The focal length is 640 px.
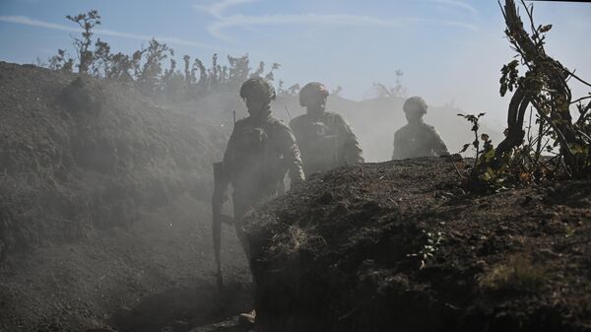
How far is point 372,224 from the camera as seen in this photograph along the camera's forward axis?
364 cm

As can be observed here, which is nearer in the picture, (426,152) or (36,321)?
(36,321)

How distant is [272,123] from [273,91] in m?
0.54

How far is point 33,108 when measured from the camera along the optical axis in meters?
10.4

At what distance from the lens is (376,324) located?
113 inches

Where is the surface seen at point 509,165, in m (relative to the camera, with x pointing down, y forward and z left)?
(-0.01, 4.06, -1.36)

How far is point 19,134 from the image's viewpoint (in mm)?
9680

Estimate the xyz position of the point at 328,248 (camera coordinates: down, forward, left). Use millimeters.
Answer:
(473, 3650, -189)

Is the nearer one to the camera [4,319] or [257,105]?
[4,319]

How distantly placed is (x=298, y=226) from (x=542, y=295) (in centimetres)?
209

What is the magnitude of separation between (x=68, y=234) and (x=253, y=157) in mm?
3121

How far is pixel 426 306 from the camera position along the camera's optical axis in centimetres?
261

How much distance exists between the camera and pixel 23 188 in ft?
29.9

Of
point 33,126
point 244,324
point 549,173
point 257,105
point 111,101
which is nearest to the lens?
point 549,173

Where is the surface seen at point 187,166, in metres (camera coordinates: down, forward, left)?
(0.02, 12.37, 2.09)

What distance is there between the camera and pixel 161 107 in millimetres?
13992

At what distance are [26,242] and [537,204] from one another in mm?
7248

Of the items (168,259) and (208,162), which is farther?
(208,162)

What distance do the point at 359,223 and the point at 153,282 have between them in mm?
5868

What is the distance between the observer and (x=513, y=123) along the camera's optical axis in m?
4.31

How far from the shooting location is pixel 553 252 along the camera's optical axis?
260 centimetres

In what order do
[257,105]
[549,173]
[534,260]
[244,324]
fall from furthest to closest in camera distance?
1. [257,105]
2. [244,324]
3. [549,173]
4. [534,260]

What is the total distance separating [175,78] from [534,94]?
16207 mm
